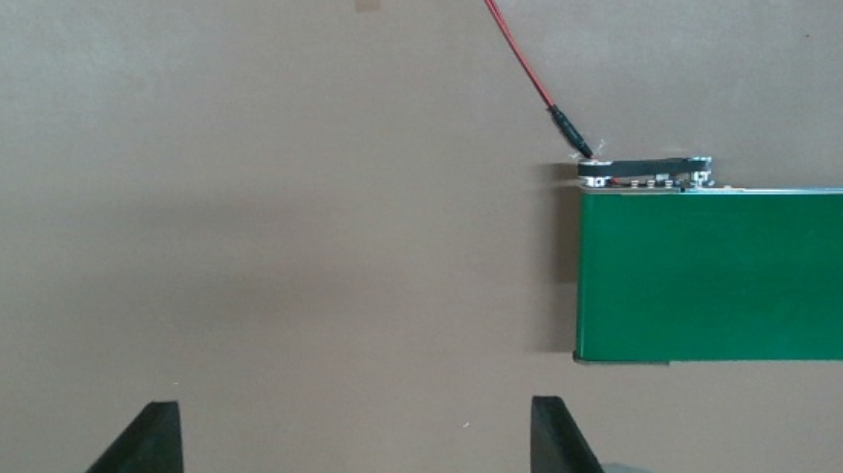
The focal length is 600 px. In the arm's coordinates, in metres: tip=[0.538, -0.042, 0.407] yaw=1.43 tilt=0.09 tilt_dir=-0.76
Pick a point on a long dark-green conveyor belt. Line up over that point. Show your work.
Long dark-green conveyor belt: at (728, 274)
Where the gripper would land: (410, 183)
Offset right in the picture ~ 0.273 m
Offset up in the picture ~ -0.070 m
Picture right, in the arm's axes = (cos(yaw), sin(yaw)) = (cos(1.43), sin(1.43)) = (0.140, 0.990)
Picture up, in the arm's axes = (-sin(yaw), cos(yaw)) = (-0.990, 0.140)
Move = offset right * picture right + offset up * picture up = 0.273 * (0.140, 0.990) + (-0.070) * (-0.990, 0.140) = (0.108, 0.260) m
Target = tip + move = (0.538, -0.042) + (0.108, 0.260) = (0.646, 0.218) m
Length of the move = sqrt(0.108**2 + 0.260**2) = 0.282 m
Lined up before moving (within 0.02 m)? 0.282 >= 0.02, so no
